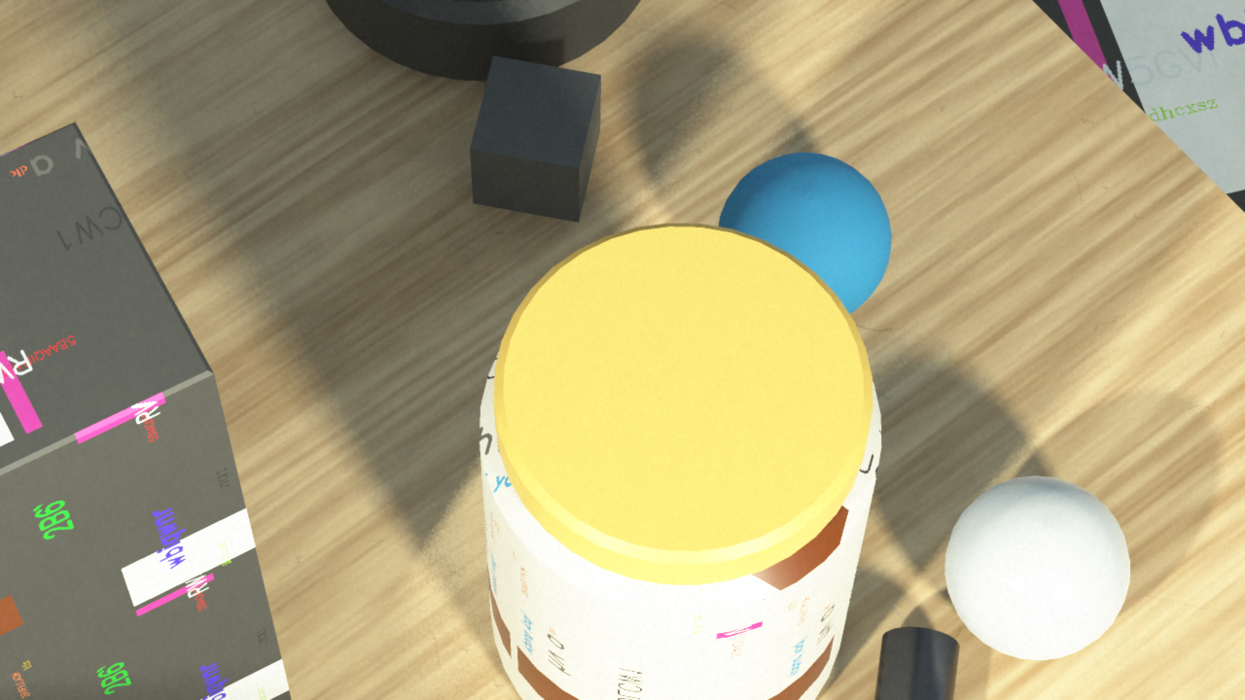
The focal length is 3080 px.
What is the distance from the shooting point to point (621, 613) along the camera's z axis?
62.7 cm

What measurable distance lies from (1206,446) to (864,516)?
5.81 inches

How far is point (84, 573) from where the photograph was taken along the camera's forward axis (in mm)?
583

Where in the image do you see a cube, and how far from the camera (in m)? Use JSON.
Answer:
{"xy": [535, 138], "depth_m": 0.759}

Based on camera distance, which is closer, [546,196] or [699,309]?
[699,309]

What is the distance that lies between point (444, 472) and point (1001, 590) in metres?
0.141

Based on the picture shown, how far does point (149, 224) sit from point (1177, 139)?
3.270ft

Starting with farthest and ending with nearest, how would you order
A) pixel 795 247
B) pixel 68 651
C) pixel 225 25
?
pixel 225 25 → pixel 795 247 → pixel 68 651

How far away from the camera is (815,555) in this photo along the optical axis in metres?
0.626

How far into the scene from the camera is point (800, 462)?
2.018 ft

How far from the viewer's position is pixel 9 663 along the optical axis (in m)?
0.600

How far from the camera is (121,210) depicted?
1.828 feet

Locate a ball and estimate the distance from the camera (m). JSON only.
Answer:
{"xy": [817, 220], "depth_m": 0.734}

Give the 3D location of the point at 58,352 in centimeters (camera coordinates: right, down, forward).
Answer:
(-10.0, 0.0, 54.4)

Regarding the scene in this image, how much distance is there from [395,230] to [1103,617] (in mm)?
205

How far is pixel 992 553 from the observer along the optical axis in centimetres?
70.0

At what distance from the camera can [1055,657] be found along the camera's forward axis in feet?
2.338

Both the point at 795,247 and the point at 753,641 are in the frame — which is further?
the point at 795,247

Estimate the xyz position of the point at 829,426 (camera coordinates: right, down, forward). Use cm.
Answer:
(4.2, 1.5, 61.9)
